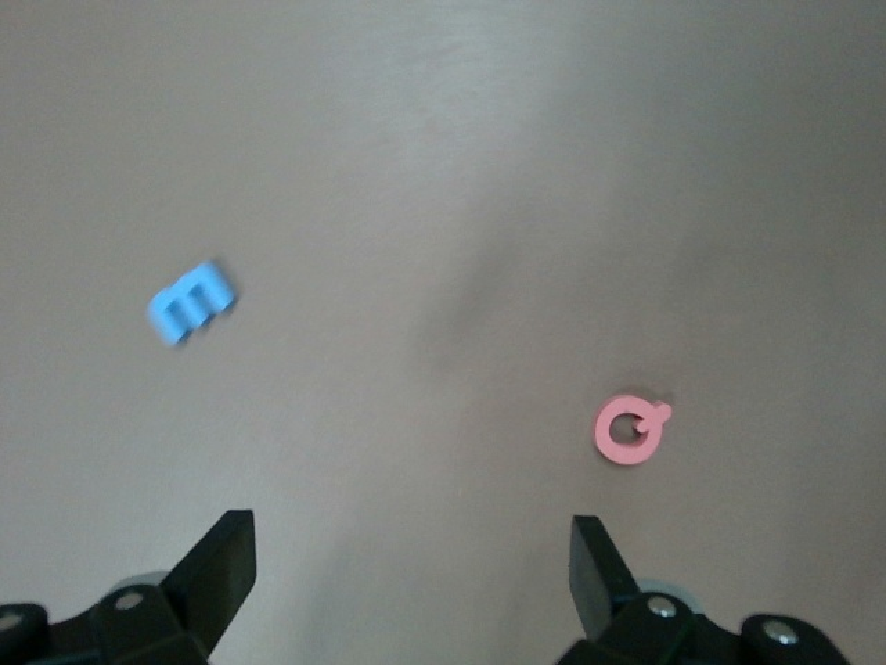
[INFO] distance, fingertips to the pink letter at pixel (631, 427): 14 centimetres
[INFO] hand lateral shift for the light blue letter at pixel (191, 302): 11 centimetres left
[INFO] gripper line to the light blue letter at pixel (191, 302), vertical (wrist cam): 7 centimetres up
[INFO] sensor-to-light blue letter at pixel (191, 302) distance: 26 centimetres
